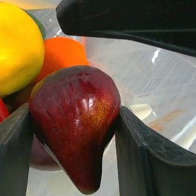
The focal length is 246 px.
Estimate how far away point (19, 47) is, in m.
0.182
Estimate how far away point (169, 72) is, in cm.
37.1
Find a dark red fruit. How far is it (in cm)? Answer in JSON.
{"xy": [75, 114], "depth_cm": 11.4}
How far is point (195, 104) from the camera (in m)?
0.375
